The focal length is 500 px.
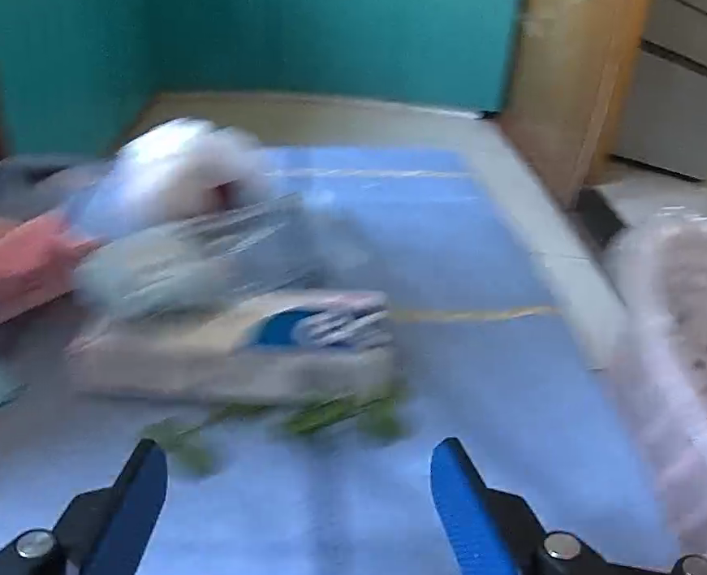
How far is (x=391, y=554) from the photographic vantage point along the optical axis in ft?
0.529

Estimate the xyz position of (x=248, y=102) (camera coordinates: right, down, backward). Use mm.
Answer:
(-360, -666, -1676)

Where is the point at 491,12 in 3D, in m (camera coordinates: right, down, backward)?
(0.511, -0.973, -1.535)

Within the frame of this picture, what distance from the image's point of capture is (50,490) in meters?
0.162

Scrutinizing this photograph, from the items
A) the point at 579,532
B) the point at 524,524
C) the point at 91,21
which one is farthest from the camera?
the point at 91,21

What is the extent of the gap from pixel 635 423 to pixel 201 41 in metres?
1.731

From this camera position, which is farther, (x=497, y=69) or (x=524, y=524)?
(x=497, y=69)

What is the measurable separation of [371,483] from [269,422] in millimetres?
50

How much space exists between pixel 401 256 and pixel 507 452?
0.457ft

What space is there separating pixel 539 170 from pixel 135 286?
5.080 feet

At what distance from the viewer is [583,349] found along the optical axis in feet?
0.819

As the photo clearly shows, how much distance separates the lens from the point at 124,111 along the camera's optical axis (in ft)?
4.364

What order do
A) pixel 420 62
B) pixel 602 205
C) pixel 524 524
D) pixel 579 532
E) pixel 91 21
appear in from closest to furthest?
pixel 524 524
pixel 579 532
pixel 91 21
pixel 602 205
pixel 420 62

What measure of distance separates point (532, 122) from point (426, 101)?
0.410 meters

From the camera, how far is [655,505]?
0.581 feet

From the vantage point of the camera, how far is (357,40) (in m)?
1.587

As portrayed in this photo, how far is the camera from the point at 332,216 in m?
0.328

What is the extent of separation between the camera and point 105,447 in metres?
0.182

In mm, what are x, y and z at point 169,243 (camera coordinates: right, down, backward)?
(-88, -22, -227)

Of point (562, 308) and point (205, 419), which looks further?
point (562, 308)

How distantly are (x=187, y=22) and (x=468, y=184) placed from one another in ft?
4.978

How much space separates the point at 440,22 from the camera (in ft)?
5.104

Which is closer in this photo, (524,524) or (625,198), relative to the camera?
(524,524)
